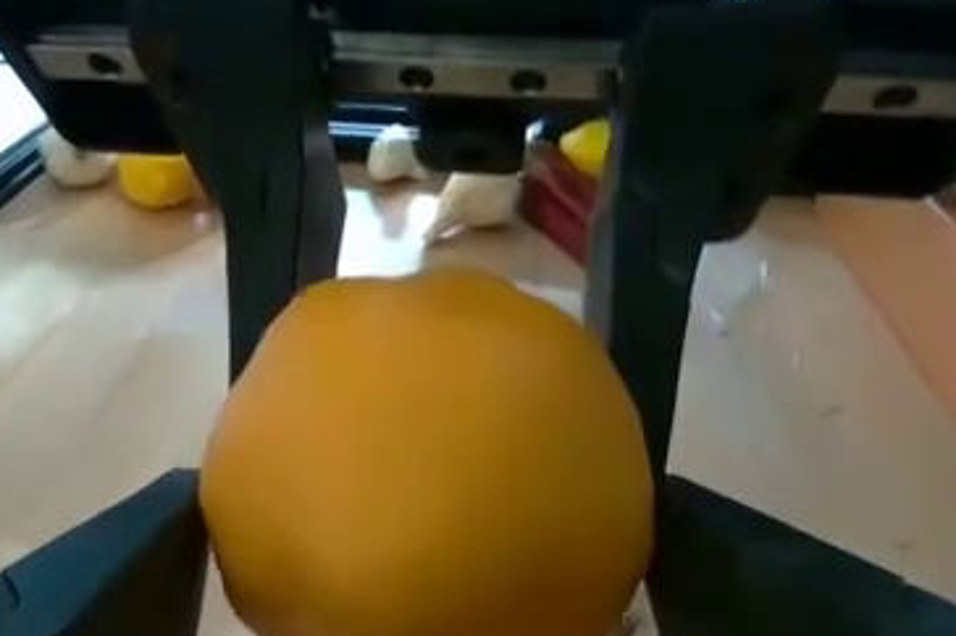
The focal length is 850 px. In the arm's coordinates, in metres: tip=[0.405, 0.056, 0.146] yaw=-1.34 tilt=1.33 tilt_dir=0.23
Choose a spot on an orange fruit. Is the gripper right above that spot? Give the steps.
Orange fruit: at (429, 484)
Where the gripper would land: (435, 506)
Offset right in the image ≈ -0.003 m
Offset up in the image ≈ -0.016 m, ignoring height (the point only appears above the landing spot because of the viewpoint)
Image right, in the arm's axes = (cos(yaw), sin(yaw)) = (cos(-1.34), sin(-1.34)) = (0.229, -0.973)
Image up, in the arm's axes = (-sin(yaw), cos(yaw)) = (0.973, 0.229)
Move = offset right × image right + offset up × image up = -0.003 × (0.229, -0.973) + (-0.016) × (0.973, 0.229) = (-0.016, -0.001) m
New position = tip + move = (0.405, 0.056) + (-0.016, -0.001) = (0.389, 0.055) m
Length of the move = √((-0.016)² + (-0.001)²) = 0.016 m
Lined up (within 0.02 m)? 0.016 < 0.02, so yes
